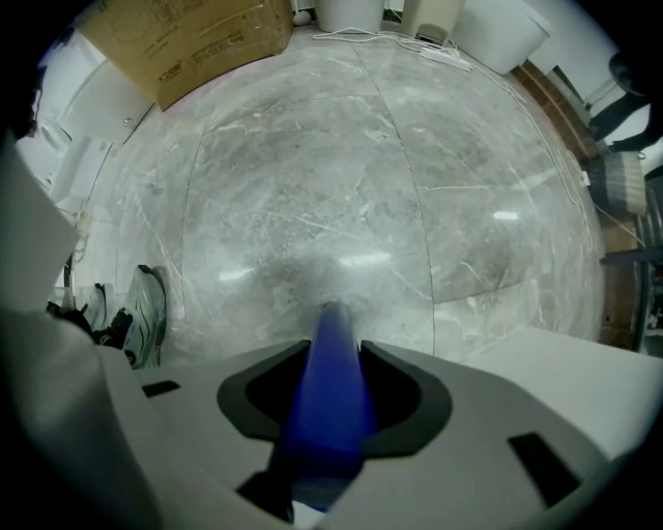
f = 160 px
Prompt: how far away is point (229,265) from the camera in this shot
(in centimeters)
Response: Approx. 20.5 cm.

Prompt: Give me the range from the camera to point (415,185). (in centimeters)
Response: Approx. 19.8 cm.

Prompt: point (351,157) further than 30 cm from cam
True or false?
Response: False.

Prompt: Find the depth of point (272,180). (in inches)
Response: Approx. 8.3 in.

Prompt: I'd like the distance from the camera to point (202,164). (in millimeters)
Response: Approx. 222 mm.

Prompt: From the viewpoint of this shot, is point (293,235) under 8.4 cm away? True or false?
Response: False.

